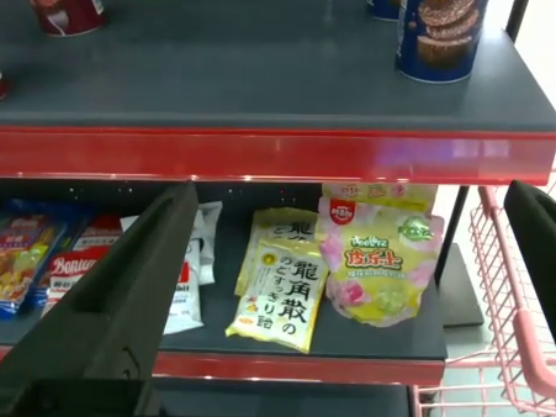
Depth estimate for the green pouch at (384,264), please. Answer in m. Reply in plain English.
0.553 metres from the camera.

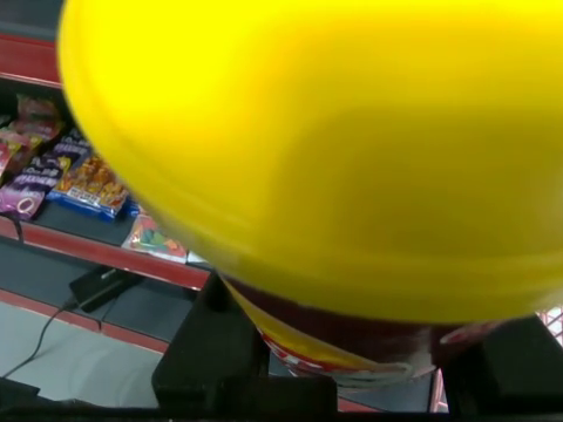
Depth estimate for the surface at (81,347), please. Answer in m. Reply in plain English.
1.116 metres from the camera.

